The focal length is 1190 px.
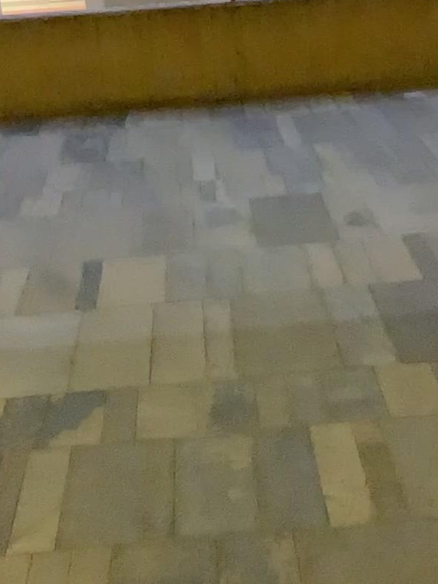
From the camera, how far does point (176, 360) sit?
10.8ft

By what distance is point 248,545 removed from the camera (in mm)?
2407

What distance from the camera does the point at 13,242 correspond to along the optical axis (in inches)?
172

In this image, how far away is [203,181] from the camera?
497cm

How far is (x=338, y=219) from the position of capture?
14.2 feet

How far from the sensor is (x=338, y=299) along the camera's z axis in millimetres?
3619

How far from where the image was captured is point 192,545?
95.3 inches
